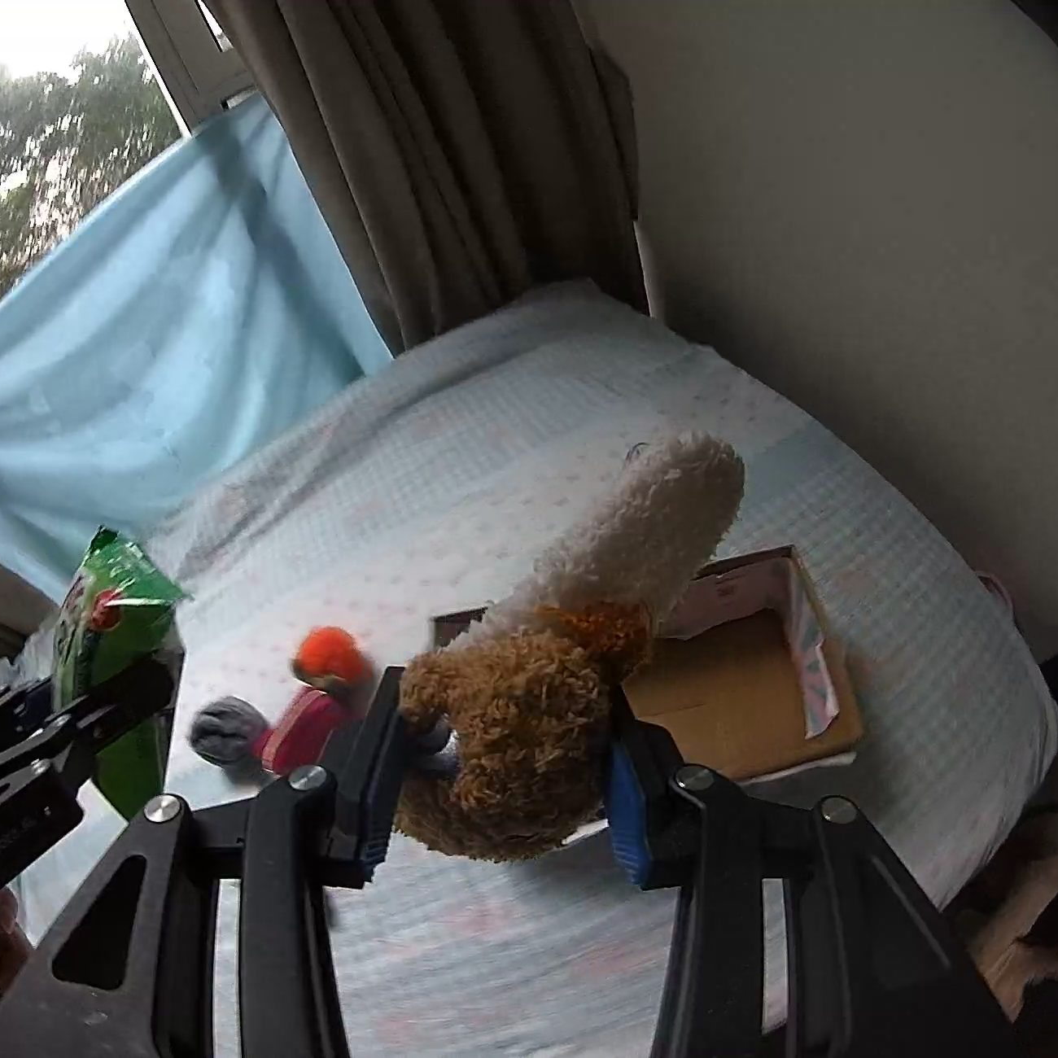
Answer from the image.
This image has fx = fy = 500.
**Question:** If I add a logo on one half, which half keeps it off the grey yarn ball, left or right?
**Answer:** right

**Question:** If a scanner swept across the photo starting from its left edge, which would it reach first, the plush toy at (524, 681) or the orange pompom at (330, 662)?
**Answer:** the orange pompom

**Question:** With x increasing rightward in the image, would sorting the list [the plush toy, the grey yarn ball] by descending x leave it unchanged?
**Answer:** yes

